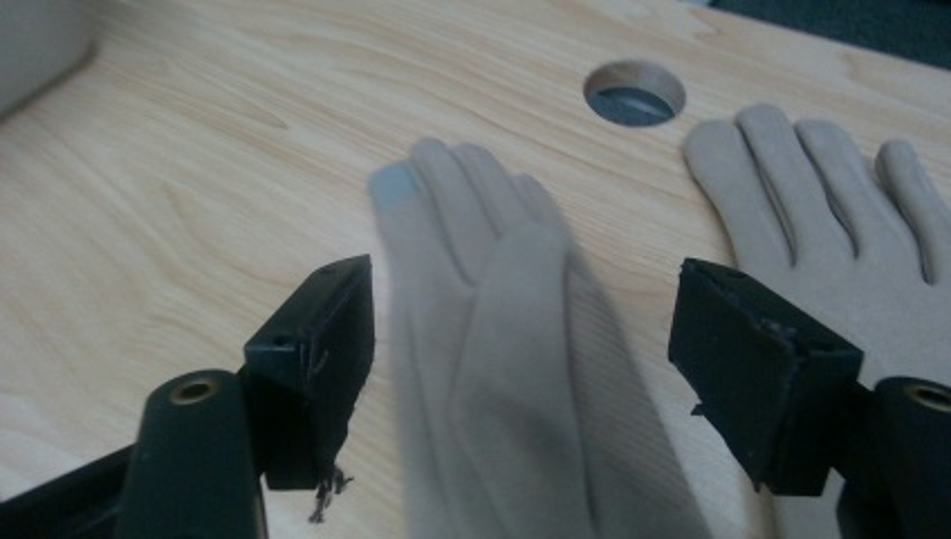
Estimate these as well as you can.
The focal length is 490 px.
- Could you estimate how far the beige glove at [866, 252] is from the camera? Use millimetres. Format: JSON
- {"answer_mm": 166}
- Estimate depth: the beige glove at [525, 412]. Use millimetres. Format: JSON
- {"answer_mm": 147}
